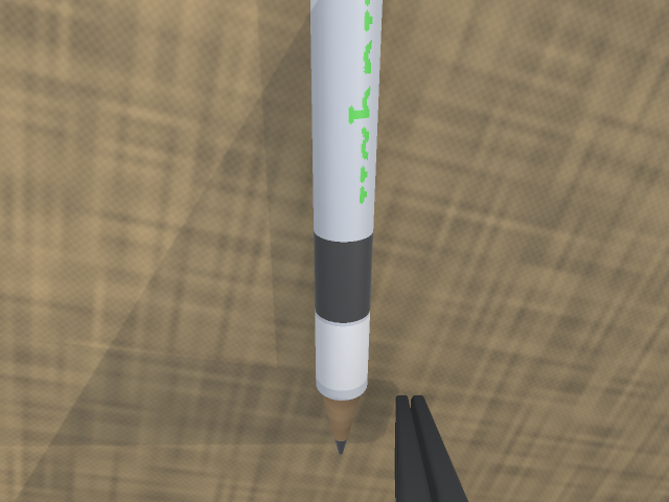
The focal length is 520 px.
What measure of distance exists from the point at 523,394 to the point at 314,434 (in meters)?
0.039

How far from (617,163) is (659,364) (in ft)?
0.136

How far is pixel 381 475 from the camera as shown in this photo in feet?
0.329

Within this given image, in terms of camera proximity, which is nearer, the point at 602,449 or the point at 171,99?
the point at 171,99

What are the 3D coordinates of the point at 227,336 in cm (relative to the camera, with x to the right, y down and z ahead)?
(-1.7, 1.4, 8.4)

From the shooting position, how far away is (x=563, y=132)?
7.3 centimetres

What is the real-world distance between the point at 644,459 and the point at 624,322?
36 millimetres

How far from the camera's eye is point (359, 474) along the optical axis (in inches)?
3.93

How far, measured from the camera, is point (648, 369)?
94 millimetres

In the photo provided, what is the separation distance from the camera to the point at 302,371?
0.289 feet

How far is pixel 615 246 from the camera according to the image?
82 mm

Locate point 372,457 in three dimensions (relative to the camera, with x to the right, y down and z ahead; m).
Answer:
(0.007, 0.039, 0.098)

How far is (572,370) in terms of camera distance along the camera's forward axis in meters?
0.093

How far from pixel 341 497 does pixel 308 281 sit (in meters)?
0.049

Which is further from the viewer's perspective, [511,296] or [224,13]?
[511,296]

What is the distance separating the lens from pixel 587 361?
0.301 feet

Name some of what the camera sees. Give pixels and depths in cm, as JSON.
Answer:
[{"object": "pen", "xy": [344, 197], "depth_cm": 6.6}]
